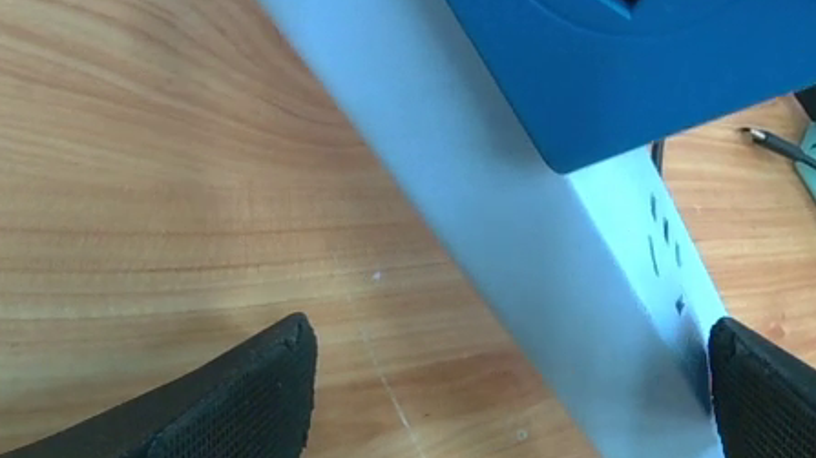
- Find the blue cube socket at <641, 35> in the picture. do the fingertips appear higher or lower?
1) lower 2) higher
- 1)
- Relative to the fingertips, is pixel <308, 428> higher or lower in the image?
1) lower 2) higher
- 1)
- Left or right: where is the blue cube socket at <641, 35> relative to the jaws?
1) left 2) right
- 2)
